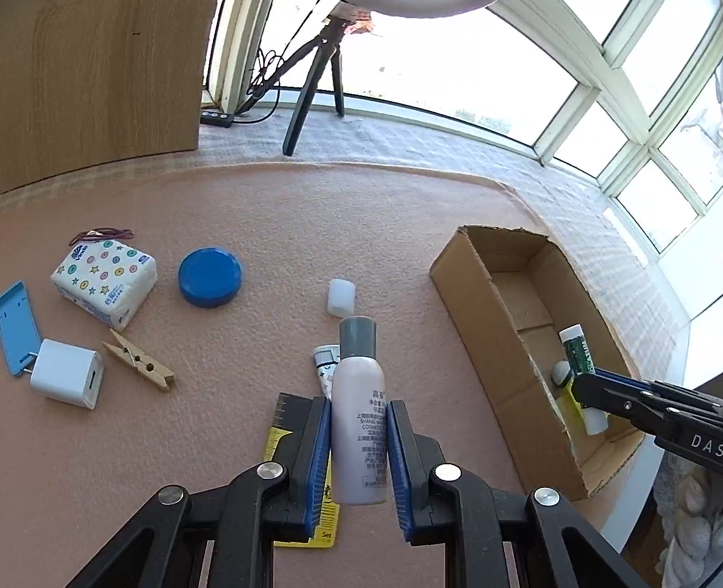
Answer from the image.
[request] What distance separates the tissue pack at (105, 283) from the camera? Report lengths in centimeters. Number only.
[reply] 17.4
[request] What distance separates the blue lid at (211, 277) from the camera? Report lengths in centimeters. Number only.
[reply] 22.5
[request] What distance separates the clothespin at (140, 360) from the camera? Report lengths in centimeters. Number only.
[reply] 17.2
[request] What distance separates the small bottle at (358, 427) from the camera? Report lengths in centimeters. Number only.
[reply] 10.9
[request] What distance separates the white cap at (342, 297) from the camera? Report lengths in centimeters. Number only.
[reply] 25.8
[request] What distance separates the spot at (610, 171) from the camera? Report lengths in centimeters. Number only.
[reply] 116.6
